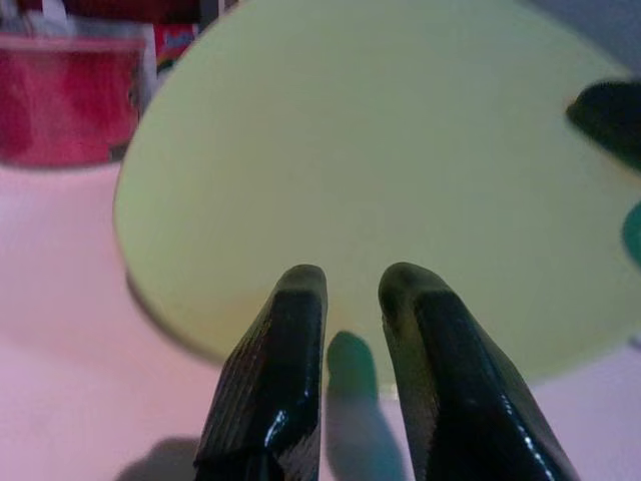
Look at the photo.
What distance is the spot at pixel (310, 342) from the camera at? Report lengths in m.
around 0.067 m
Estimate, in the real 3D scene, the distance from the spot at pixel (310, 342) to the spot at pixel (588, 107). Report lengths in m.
around 0.167 m
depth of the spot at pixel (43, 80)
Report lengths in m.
around 0.273 m
